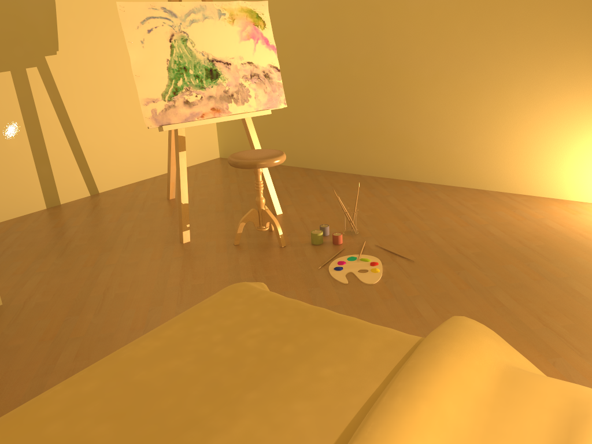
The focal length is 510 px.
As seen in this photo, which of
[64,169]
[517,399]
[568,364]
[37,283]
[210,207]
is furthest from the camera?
[64,169]

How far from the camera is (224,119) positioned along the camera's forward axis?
10.9 ft

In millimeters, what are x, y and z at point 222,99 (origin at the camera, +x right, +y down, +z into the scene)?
(-476, -794, 3312)

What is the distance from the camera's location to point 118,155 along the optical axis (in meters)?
4.61

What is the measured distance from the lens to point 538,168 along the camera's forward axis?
146 inches

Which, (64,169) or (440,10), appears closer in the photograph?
(440,10)

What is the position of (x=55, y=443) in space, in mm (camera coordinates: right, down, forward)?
(-502, 462, 1070)

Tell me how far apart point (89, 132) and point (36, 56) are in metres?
0.70

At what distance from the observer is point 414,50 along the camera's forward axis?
3994mm

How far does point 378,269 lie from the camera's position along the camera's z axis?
275 cm

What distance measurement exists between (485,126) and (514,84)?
356 millimetres

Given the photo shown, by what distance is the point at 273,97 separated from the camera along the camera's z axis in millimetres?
3546

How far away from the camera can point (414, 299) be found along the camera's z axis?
2427 millimetres

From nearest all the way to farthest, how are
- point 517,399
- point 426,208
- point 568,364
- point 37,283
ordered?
point 517,399 < point 568,364 < point 37,283 < point 426,208

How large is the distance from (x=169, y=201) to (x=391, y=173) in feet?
6.21

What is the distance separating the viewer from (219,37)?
3294 mm

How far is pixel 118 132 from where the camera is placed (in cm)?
458

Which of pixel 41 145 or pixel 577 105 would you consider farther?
pixel 41 145

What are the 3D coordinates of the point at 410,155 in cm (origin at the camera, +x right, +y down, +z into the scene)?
(96, -56, 428)

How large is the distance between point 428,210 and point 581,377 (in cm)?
190

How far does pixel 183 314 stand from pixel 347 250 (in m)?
1.60

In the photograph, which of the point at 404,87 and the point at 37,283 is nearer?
the point at 37,283

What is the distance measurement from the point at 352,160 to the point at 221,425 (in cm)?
374
